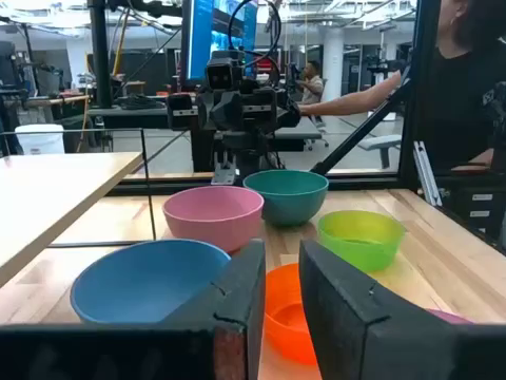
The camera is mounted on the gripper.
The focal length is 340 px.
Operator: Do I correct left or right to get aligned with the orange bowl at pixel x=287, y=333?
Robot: right
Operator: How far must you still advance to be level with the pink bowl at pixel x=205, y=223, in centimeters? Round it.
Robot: 31 centimeters
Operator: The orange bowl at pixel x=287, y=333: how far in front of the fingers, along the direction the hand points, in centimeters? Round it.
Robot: 14 centimeters
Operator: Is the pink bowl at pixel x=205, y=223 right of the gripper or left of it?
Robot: left
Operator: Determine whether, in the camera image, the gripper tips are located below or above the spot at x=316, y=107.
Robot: below
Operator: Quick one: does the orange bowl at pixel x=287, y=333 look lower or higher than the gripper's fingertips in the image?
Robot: lower
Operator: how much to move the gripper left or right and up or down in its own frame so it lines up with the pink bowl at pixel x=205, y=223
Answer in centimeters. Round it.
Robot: left 7 centimeters / down 13 centimeters
